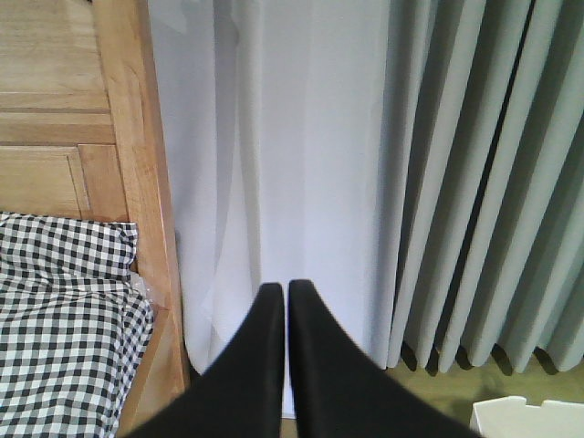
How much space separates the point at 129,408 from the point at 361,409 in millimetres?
722

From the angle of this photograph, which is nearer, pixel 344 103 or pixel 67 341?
pixel 67 341

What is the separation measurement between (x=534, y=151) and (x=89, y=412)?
0.963 m

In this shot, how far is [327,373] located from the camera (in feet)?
0.248

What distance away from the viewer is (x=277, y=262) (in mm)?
910

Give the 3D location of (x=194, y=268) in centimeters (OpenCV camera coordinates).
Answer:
(-18.4, 14.3, 94.1)

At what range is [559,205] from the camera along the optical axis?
1.069m

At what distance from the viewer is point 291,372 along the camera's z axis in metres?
0.117

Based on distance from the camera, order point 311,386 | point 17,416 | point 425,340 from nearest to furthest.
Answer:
point 311,386 → point 17,416 → point 425,340

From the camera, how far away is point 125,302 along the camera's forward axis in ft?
2.458

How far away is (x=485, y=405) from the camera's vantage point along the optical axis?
66.3cm

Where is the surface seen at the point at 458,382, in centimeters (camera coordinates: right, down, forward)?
(48.3, 50.5, 126.1)

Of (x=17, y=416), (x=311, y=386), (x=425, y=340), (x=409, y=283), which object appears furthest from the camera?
(x=425, y=340)

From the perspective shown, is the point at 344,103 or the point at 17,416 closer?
the point at 17,416

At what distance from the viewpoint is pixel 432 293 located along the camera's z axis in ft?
3.795

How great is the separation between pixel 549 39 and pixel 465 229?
0.426m

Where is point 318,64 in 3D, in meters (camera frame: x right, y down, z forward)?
(0.063, -0.240, 0.802)

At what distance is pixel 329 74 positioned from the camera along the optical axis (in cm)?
80.8

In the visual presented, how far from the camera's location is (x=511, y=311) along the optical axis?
49.46 inches

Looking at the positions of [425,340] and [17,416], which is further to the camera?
[425,340]

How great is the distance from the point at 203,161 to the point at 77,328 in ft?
1.243

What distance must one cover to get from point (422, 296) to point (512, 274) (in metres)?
0.220

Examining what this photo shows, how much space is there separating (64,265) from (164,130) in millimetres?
295
